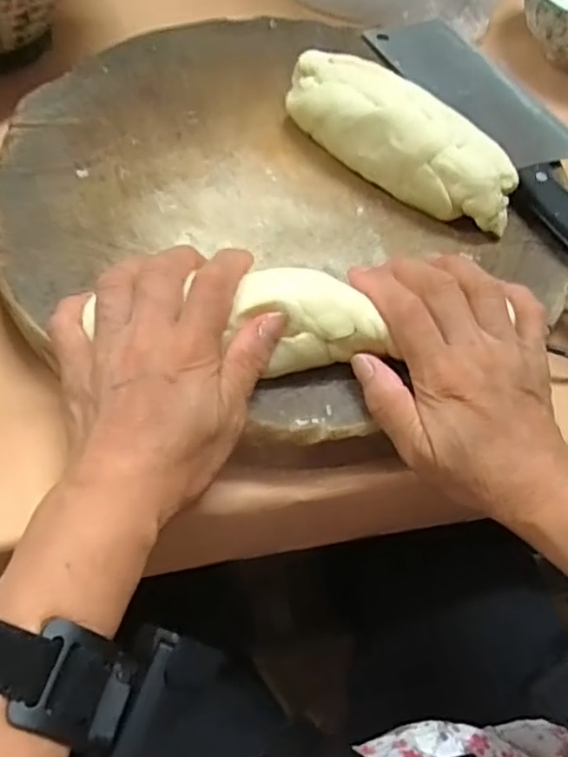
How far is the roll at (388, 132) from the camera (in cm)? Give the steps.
Edge pixels: (292, 72), (508, 206)
Physical span ≈ 15.6 cm
Span in the image = √((508 − 292)² + (206 − 72)²) = 254 px
Focal length ≈ 640 px
Distance from the camera = focal length × physical span / span in the image = 640 × 15.6 / 254 = 39.3 cm
